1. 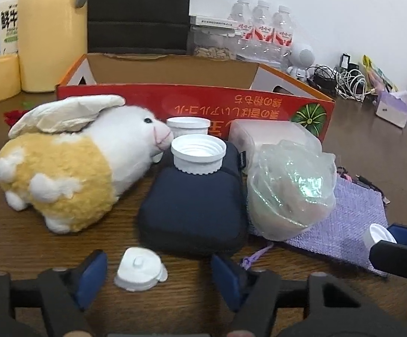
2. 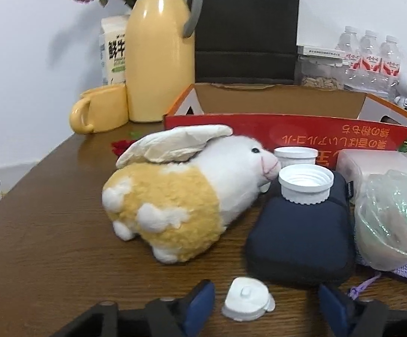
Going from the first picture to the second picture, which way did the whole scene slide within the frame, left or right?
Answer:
right
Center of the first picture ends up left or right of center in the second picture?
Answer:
right
